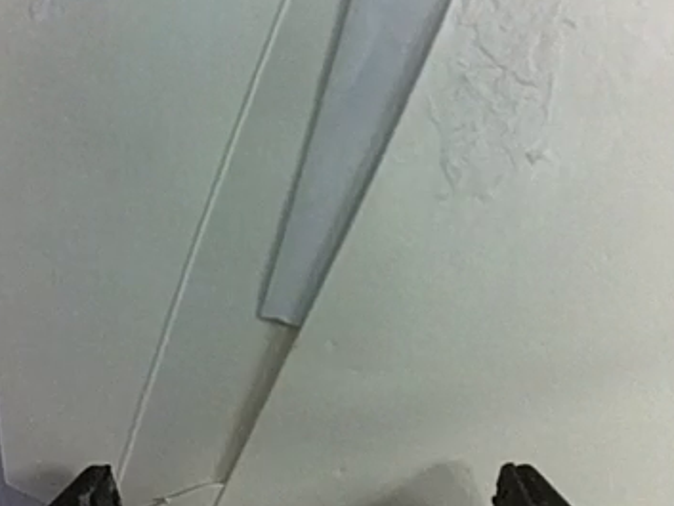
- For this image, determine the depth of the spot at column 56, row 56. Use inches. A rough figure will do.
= 4
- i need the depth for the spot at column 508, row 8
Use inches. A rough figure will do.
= 5
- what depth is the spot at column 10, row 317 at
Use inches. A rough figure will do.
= 4
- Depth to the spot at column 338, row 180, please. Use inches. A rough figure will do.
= 4
